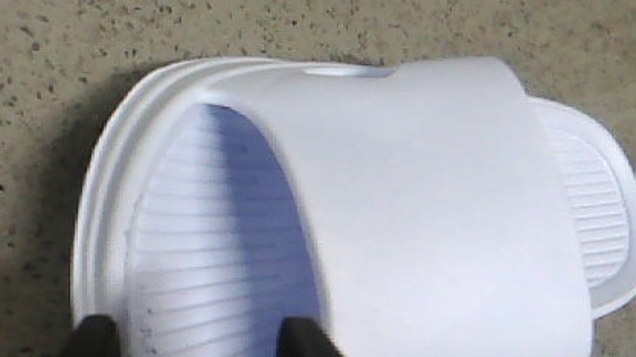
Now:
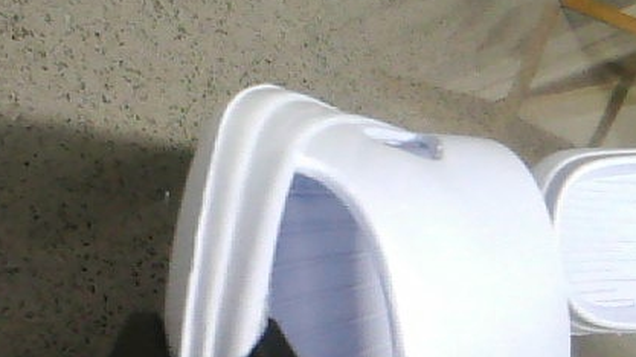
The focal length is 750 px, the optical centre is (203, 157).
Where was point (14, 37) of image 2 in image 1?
out of view
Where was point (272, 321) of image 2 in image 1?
moved
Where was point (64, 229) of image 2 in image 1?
hidden
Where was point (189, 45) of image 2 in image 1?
out of view
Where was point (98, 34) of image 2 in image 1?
out of view
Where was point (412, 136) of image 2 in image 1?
moved
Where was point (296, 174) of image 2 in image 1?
moved
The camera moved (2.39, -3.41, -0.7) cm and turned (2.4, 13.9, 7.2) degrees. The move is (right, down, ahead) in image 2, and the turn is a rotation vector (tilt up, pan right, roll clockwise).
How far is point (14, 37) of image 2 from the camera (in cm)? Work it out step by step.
In image 1: out of view, so can't triangulate
Depth by eye ≈ 25.9 cm
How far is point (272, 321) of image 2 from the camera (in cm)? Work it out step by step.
In image 1: it moved, so can't triangulate
Depth by eye ≈ 11.1 cm
